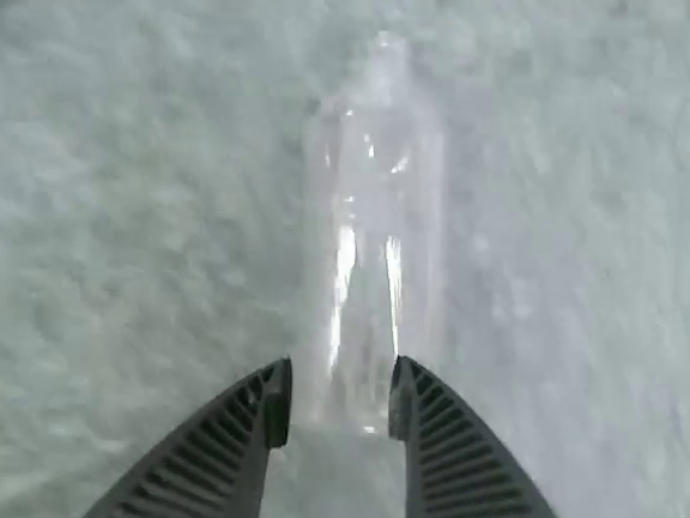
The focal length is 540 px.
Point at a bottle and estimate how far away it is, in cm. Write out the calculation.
Position in the image: (373, 270)
Edge pixels: (365, 431), (383, 32)
Span in the image = √((383 - 365)² + (431 - 32)²) = 399 px
Physical span ≈ 14.1 cm
Distance = focal length × physical span / span in the image = 540 × 14.1 / 399 = 19.1 cm
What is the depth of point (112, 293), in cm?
15.0
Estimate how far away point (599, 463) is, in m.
0.186
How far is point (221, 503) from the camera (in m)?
0.086
